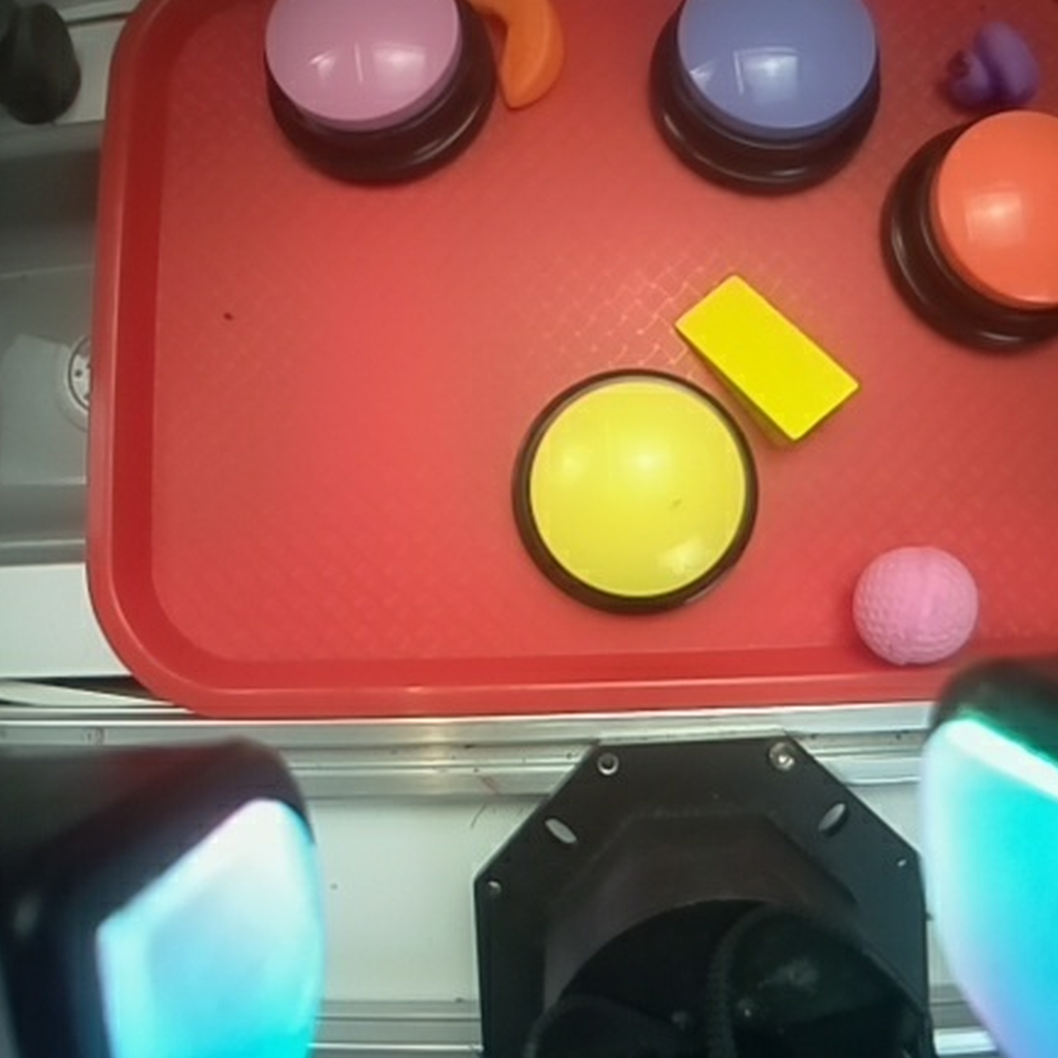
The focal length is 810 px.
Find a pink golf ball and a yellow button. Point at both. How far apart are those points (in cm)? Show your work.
Pink golf ball: at (912, 604), depth ≈ 27.0 cm
Yellow button: at (636, 485), depth ≈ 27.0 cm
Offset in the image plane ≈ 10.1 cm
Depth offset = 27.0 - 27.0 = 0.0 cm
Distance = sqrt(offset in the image plane^2 + depth offset^2) = sqrt(10.1^2 + 0.0^2) = 10.1 cm
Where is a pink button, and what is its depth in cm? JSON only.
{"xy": [370, 45], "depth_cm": 27.9}
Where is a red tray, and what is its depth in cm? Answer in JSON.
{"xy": [155, 394], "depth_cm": 29.8}
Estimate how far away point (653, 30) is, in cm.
31.3
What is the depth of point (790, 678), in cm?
28.4
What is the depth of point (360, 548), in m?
0.295
